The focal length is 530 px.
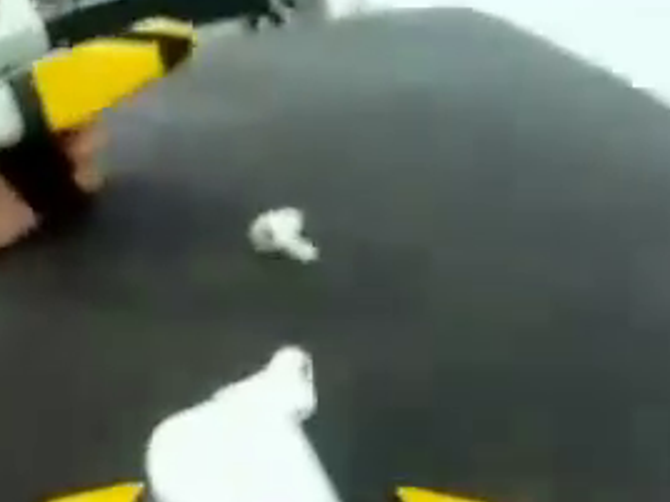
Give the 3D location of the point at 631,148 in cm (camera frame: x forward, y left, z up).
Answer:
(26.9, -17.4, 5.8)

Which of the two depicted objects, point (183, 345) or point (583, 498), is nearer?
point (583, 498)

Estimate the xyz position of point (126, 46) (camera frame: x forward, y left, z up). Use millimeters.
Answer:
(160, 70, 70)

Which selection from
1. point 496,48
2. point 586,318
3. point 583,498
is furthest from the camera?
point 496,48

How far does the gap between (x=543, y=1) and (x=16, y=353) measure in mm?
508

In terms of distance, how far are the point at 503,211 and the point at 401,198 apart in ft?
0.160

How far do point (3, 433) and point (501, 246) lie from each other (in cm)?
20.7

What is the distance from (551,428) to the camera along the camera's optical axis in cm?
14.3

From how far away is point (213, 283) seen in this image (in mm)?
211

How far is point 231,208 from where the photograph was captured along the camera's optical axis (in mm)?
256

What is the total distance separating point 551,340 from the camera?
17.0 cm

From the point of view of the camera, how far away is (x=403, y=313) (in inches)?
7.40

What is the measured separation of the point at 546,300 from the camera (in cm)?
18.5

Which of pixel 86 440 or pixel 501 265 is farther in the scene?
pixel 501 265

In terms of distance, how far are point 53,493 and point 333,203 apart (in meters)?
0.174

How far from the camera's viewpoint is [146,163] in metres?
0.309

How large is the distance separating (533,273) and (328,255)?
0.084 meters

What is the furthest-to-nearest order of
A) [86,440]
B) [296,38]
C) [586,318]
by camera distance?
[296,38] → [586,318] → [86,440]

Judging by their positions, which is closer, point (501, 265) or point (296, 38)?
point (501, 265)

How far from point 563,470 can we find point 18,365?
0.199 meters

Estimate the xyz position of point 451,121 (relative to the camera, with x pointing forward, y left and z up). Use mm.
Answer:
(309, -72, 78)

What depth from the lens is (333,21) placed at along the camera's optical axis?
21.26 inches

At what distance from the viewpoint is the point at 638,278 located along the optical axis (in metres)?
0.188
